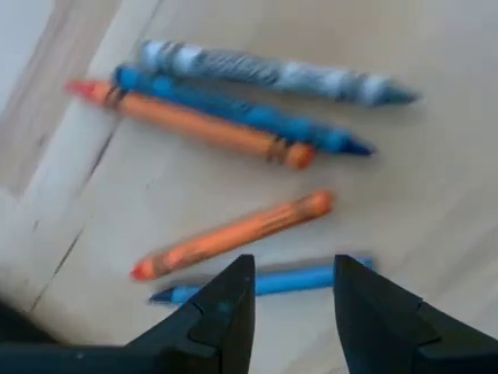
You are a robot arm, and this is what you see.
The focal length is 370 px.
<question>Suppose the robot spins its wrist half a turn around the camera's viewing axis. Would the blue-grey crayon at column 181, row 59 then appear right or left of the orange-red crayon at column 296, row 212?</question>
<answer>Right</answer>
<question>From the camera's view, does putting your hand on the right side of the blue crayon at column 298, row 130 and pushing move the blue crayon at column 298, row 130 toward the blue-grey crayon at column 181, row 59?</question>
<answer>Yes</answer>
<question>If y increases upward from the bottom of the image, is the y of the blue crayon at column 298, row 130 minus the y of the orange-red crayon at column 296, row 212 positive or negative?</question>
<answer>Positive</answer>
